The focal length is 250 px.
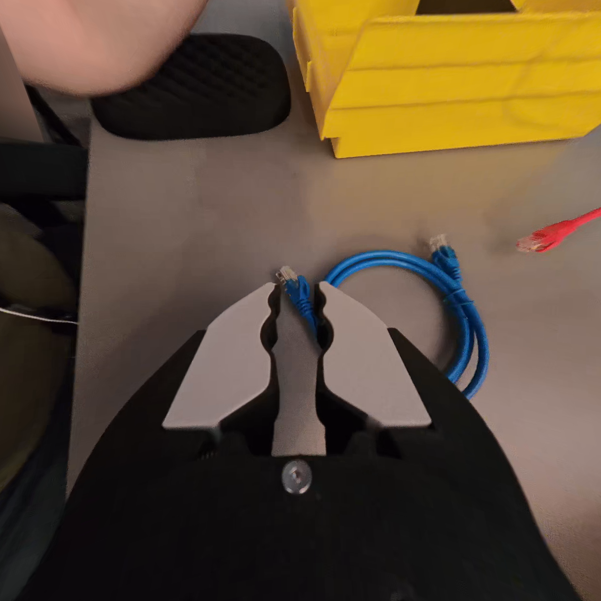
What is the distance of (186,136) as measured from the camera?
23.3cm

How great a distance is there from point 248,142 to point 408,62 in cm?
14.2

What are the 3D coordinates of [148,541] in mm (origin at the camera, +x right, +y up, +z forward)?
(-25, -40, 42)

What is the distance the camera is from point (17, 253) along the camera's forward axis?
0.825 feet

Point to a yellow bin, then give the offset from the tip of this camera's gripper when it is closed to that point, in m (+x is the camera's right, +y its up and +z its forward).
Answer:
(455, 97), offset (0.120, 0.148, 0.048)

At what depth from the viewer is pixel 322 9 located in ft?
0.898

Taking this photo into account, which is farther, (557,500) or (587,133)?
(587,133)

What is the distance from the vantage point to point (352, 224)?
0.215m

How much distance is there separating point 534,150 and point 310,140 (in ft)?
0.749

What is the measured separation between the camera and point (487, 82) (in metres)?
0.184

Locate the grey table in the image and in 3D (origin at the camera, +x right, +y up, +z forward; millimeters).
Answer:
[195, 211], at (-88, 74, 210)

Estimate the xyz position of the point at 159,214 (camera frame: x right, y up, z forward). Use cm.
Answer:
(-11.6, 7.1, 20.8)

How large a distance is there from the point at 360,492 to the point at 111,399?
17.5 centimetres

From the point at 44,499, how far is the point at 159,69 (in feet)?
1.401

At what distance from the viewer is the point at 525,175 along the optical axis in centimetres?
24.5

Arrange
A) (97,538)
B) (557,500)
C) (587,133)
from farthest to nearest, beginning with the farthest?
1. (587,133)
2. (557,500)
3. (97,538)

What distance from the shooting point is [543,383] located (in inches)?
7.00

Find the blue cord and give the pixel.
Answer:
(455, 302)

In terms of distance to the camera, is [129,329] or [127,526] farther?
[129,329]

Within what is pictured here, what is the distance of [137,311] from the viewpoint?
18.0 cm
